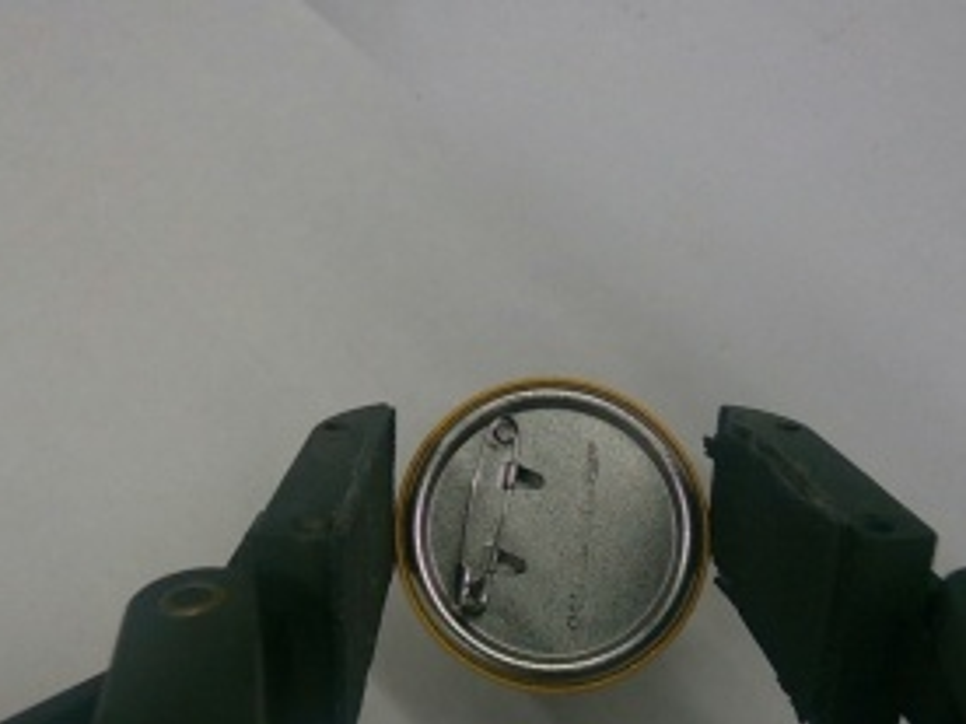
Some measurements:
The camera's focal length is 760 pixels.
**Question:** How far should the jaws open to grab the round pin badge @ [551, 540]?
**Answer:** 3.9 cm.

**Question:** The round pin badge @ [551, 540] — depth?
**Answer:** 9.7 cm.

**Question:** Find the distance between the safety pin @ [488, 519] and the camera.
**Answer:** 9.8 cm.

